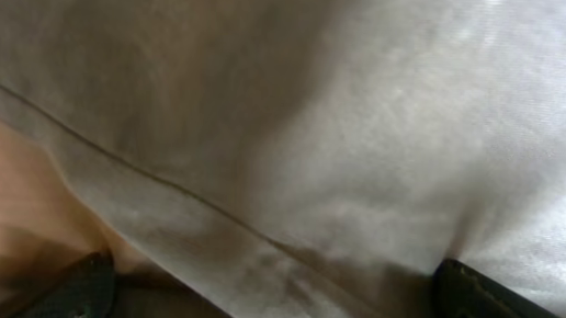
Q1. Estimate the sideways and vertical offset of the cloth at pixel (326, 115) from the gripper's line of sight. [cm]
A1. That's 1.2cm to the right and 4.5cm up.

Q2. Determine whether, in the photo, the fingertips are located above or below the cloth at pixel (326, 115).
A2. In the photo, the fingertips are below the cloth at pixel (326, 115).

